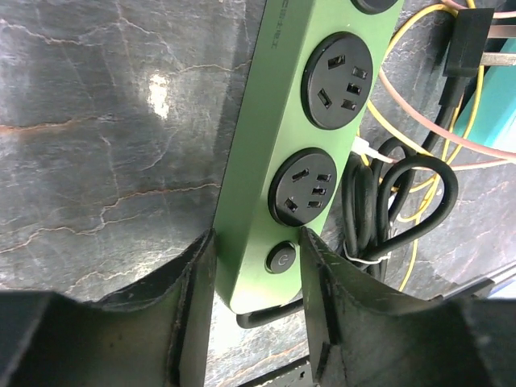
> Point to the table, then give the depth in mm. It may not be in the frame, in which case answer "absent".
[106, 121], 110 millimetres
> Can the camera see the green power strip right now?
yes
> Locate the little switch and estimate the distance from the camera (mm). It may not be in the frame, in which case answer "absent".
[280, 258], 142 millimetres
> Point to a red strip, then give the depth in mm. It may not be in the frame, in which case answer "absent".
absent
